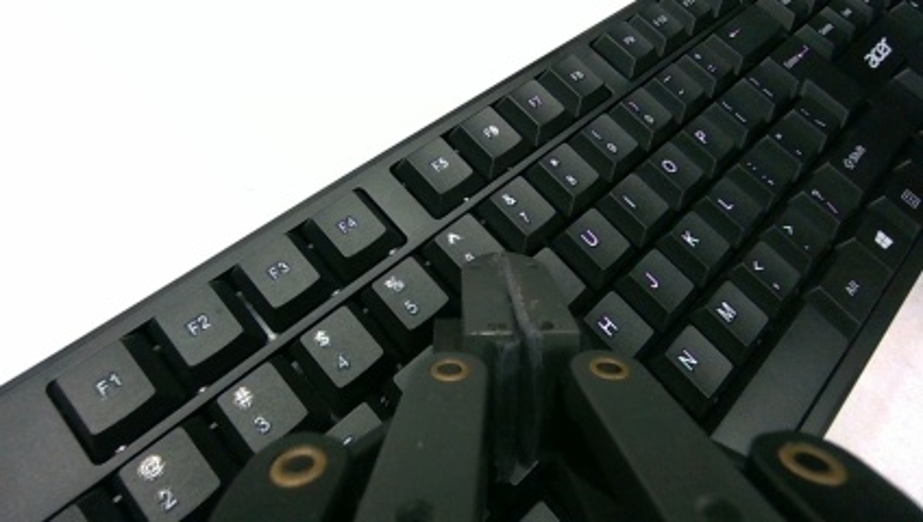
In image coordinates, is the key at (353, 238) located right or left of the keyboard at (745, 140)?
A: left B: right
A: left
To head to the key, should the keyboard at (745, 140) move down or up in the image?
A: down B: up
A: down
